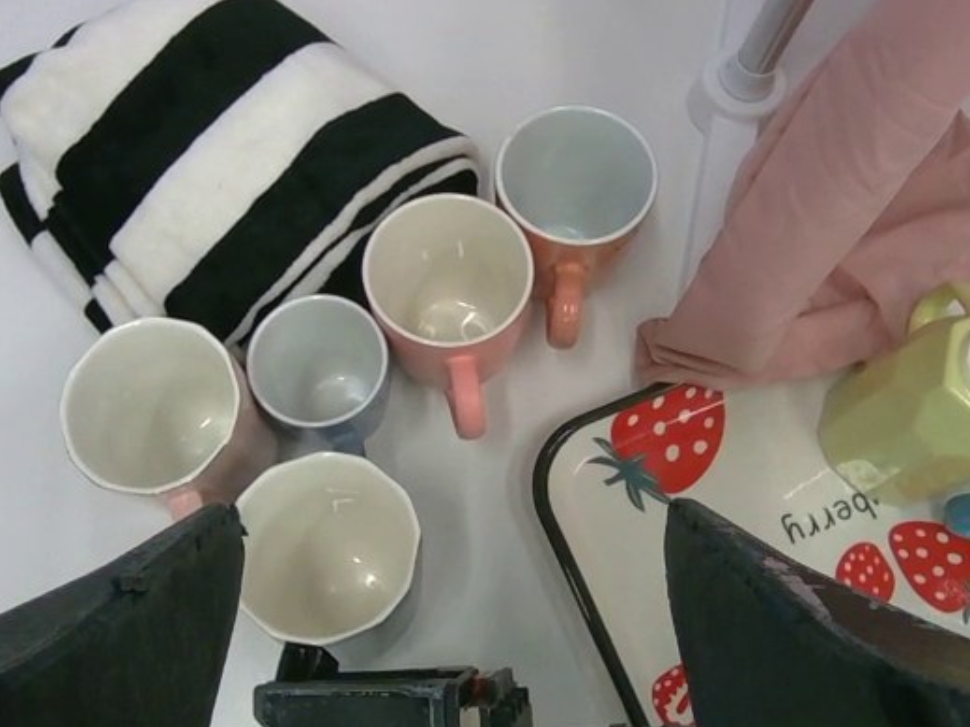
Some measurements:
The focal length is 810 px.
**If a vertical line is drawn on the image halfway between the handle at pixel (468, 412) and the yellow-green mug at pixel (952, 406), is the yellow-green mug at pixel (952, 406) to its right or left?**
right

**If the frame stays fixed, which way must the picture move to put the tray at pixel (748, 468) in the centre, left or right?**
left

**From the camera's view, does putting your hand on the left side of the handle at pixel (468, 412) and pushing move the handle at pixel (468, 412) toward the yellow-green mug at pixel (952, 406)?**
yes

